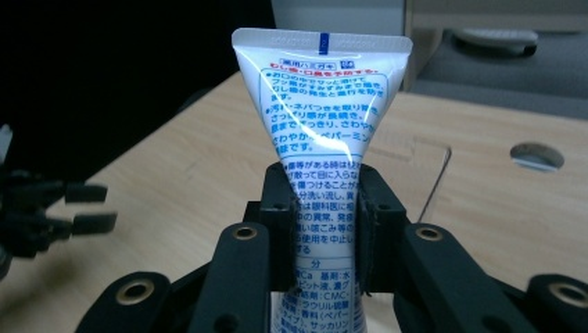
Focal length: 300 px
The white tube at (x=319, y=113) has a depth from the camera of 9.1 centimeters.
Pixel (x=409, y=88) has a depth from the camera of 147.3 centimeters.
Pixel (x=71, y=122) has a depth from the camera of 102.8 centimeters.
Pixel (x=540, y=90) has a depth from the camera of 126.6 centimeters.
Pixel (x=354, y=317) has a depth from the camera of 8.6 centimeters.
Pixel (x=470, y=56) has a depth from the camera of 157.4 centimeters.
